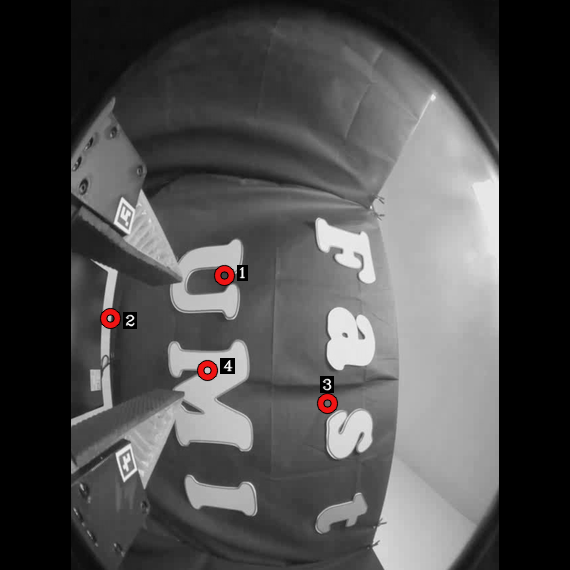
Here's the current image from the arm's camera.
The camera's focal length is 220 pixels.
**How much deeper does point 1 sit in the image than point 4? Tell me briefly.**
Subtracting the depth of point 4 from that of point 1 gives 13.7cm.

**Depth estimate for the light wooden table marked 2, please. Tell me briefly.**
The camera is separated from the light wooden table marked 2 by 55.3cm.

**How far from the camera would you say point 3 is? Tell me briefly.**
In this image, the depth of point 3 is roughly 65.8cm.

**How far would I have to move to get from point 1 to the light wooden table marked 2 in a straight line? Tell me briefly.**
Between point 1 and the light wooden table marked 2, the distance is 53.8cm.

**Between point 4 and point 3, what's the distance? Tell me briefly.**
As the crow flies, point 4 to point 3 is 47.7cm.

